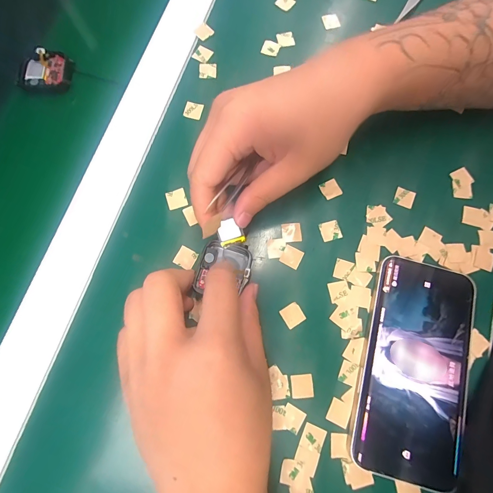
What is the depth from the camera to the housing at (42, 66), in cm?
26.7
